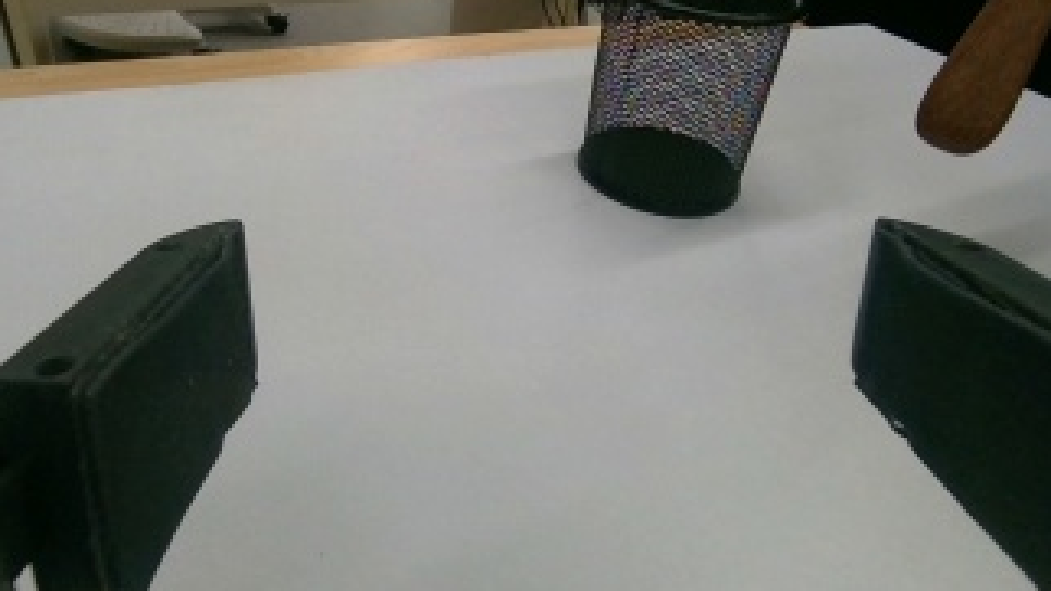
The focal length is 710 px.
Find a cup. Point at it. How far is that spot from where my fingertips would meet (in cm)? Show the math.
Where the fingertips would meet: pixel (537, 259), depth ≈ 11.4 cm
Cup: pixel (700, 17), depth ≈ 28.2 cm
Forward = object depth - fingertip depth = 28.2 - 11.4 = 16.8 cm
Right of the fingertips ≈ 7.9 cm
Down from the fingertips ≈ -8.5 cm
Distance = sqrt(forward^2 + right^2 + down^2) = sqrt(16.8^2 + 7.9^2 + (-8.5)^2) = 20.4 cm
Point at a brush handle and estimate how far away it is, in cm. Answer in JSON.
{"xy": [984, 73], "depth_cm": 26.6}
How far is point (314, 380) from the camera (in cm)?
22.7
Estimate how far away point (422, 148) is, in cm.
36.5
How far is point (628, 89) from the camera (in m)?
0.32
